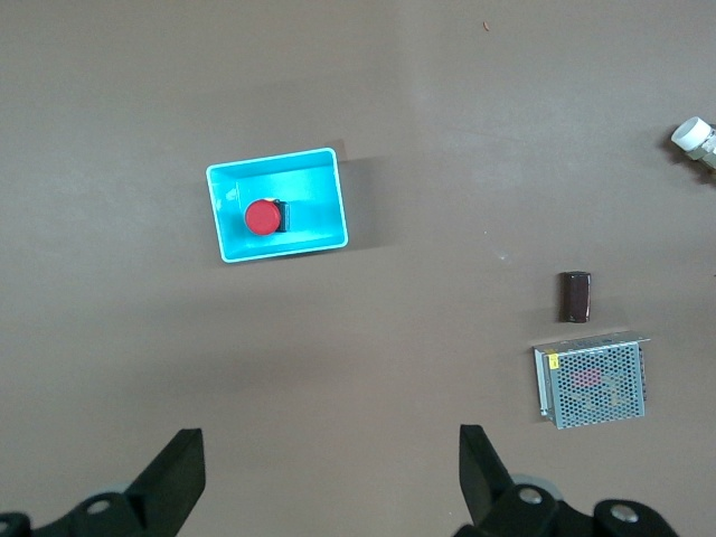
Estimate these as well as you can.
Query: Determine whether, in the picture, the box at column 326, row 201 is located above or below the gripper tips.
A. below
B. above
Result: B
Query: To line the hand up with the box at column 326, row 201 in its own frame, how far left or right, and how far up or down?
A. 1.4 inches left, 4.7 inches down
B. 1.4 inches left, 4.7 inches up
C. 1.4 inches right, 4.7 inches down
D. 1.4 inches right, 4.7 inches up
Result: B
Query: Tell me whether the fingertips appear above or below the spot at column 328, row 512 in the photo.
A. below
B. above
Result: B
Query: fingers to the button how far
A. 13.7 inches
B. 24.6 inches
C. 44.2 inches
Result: A
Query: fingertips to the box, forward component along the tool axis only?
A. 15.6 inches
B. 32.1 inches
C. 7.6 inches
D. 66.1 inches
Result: A
